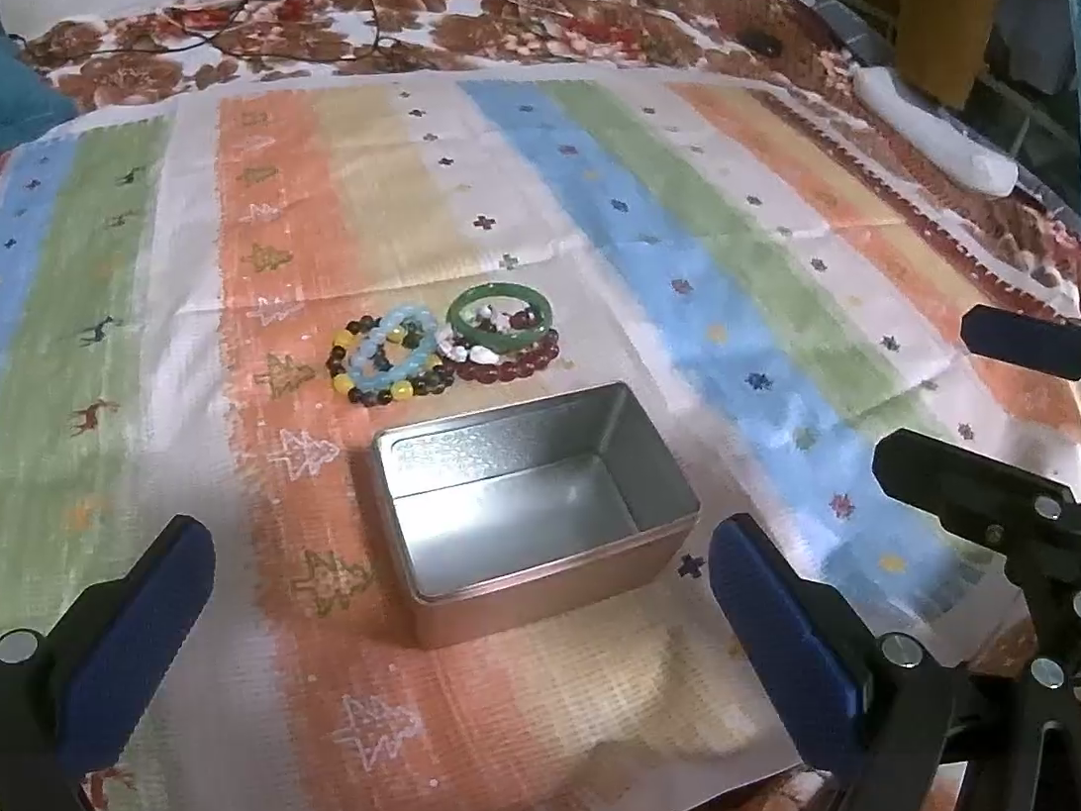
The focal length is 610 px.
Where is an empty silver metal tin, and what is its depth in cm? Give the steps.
Pixel: (532, 508)
Endpoints: (507, 406), (565, 610)
Span in the image = sqrt((565 - 507)^2 + (610 - 406)^2) = 212 px
Physical span ≈ 10.9 cm
Distance from the camera = focal length * physical span / span in the image = 610 * 10.9 / 212 = 31.4 cm
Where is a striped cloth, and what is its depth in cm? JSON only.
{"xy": [106, 315], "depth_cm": 42.1}
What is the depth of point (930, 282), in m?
0.563
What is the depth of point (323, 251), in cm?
49.6
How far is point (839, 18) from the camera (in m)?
1.067
